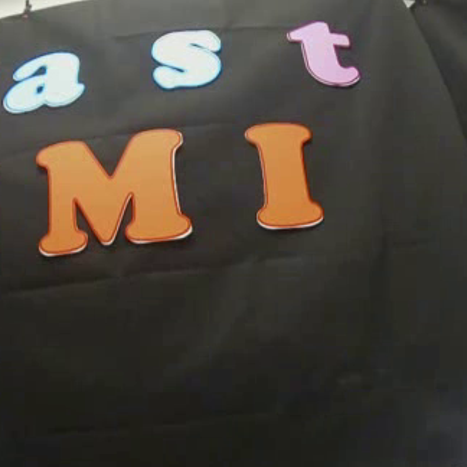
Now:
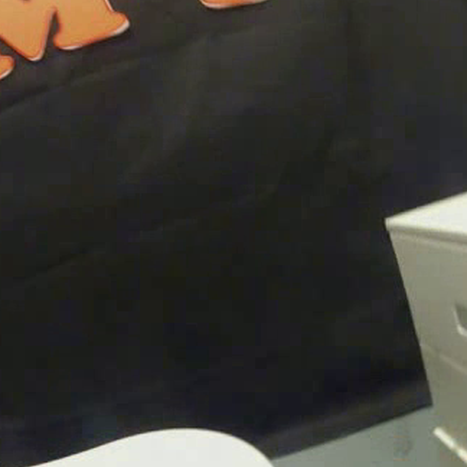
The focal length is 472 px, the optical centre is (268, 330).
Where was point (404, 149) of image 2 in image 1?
[399, 385]
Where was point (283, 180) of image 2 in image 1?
[290, 400]
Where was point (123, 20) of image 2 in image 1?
[187, 225]
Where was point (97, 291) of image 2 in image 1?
[113, 458]
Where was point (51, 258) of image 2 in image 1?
[81, 421]
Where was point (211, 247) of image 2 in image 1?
[218, 444]
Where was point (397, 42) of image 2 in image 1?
[415, 287]
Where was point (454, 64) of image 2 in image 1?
[461, 310]
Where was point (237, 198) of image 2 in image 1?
[249, 408]
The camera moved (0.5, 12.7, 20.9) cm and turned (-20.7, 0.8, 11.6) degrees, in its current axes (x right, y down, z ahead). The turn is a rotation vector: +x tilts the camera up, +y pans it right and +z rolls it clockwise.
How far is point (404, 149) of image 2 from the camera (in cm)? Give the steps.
Same point in image 1: (399, 385)
Lens distortion: too large to triangulate
Depth: about 94.0 cm
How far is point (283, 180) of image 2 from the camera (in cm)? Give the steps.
Same point in image 1: (290, 400)
Lens distortion: too large to triangulate
Depth: about 95.3 cm
